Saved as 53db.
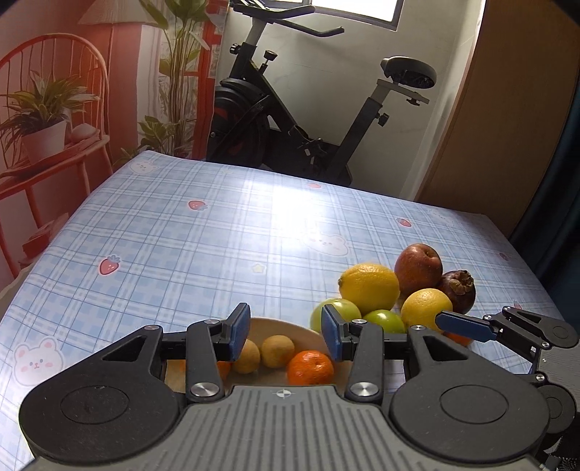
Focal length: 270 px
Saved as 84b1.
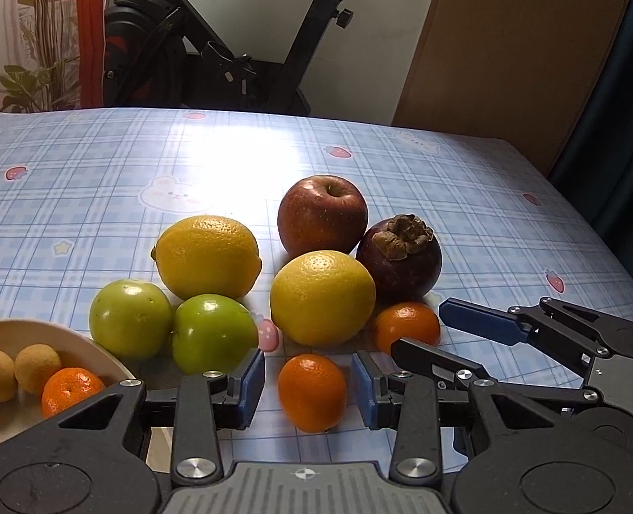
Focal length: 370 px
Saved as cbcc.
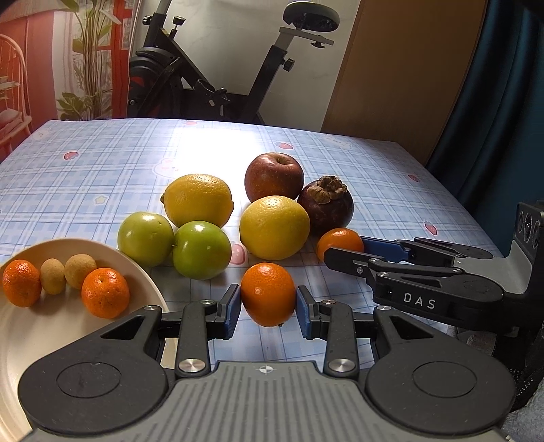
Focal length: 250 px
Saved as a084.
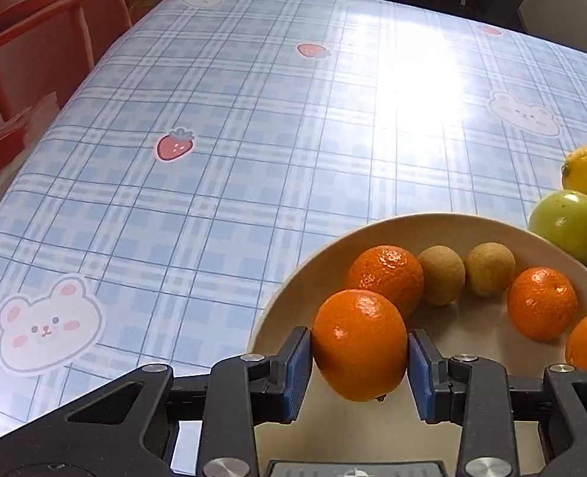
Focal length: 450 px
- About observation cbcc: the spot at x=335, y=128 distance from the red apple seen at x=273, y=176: 47.3 cm
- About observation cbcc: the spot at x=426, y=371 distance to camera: 5.1 cm
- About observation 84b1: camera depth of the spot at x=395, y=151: 44.1 cm
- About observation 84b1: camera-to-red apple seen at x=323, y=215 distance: 23.7 cm
